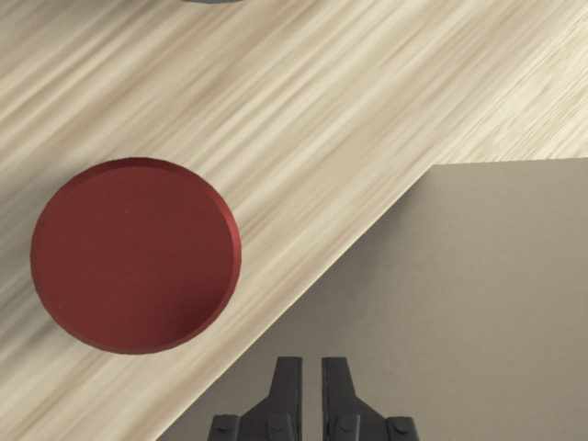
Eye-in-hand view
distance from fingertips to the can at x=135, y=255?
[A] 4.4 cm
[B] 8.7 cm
B
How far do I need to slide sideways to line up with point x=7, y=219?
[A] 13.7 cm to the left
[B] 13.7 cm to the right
A
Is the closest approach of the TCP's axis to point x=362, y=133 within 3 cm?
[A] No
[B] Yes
A
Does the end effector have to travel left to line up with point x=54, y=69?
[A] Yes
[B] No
A
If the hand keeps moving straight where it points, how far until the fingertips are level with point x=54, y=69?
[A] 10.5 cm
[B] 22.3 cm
A
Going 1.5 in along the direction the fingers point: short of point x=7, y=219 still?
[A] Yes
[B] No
A
